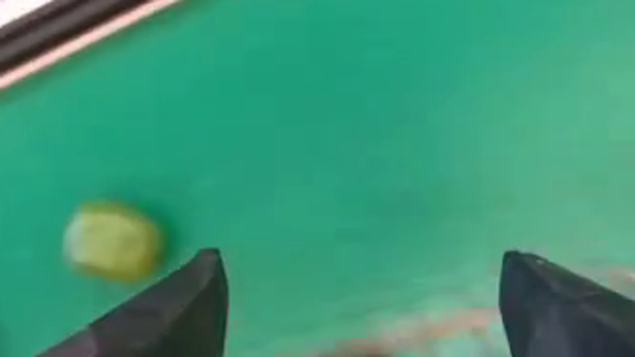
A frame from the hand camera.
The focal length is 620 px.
Input: From this photo, how wide is the small round yellow-green fruit at [112, 236]? Report lengths in cm. Tell me briefly.
Output: About 5.2 centimeters across.
Input: Please tell me the depth of the small round yellow-green fruit at [112, 236] as seen from the camera. Report lengths in cm. Tell me briefly.
Output: I'd say 32.4 centimeters.
